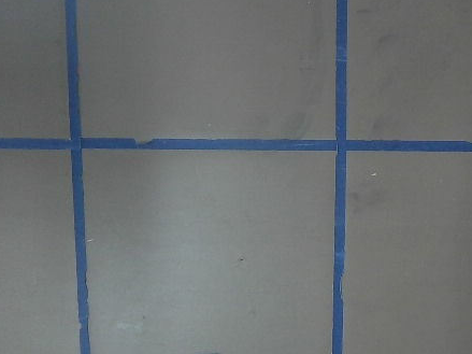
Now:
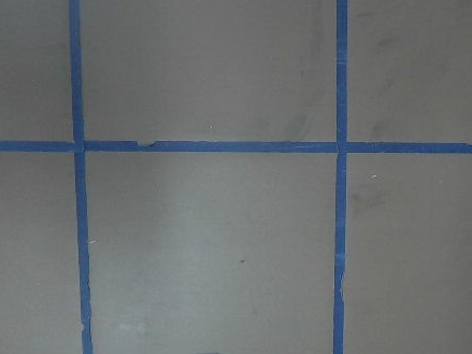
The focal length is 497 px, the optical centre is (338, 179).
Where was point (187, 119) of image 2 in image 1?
[185, 117]
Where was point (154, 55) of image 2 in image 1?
[151, 52]
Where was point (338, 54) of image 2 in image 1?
[337, 51]
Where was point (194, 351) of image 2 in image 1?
[192, 350]
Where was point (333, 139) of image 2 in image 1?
[333, 137]
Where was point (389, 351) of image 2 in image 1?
[389, 350]
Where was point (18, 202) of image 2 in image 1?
[15, 200]
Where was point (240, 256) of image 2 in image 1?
[238, 255]
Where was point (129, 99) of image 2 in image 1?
[127, 96]
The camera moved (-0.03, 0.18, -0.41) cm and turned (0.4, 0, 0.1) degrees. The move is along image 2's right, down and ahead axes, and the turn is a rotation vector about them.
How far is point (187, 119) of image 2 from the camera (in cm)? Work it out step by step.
In image 1: (185, 117)
Lens distortion: small
Corrected for the turn = (185, 117) rotated by (-0.4, 0, -0.1) degrees = (185, 121)
Shift in x = 185 − 187 = -2 px, too small to triangulate
Estimated depth ≈ 46.3 cm
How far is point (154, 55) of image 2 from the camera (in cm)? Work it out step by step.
In image 1: (151, 52)
Lens distortion: small
Corrected for the turn = (151, 52) rotated by (-0.4, 0, -0.1) degrees = (151, 56)
Shift in x = 151 − 154 = -3 px, too small to triangulate
Estimated depth ≈ 45.6 cm
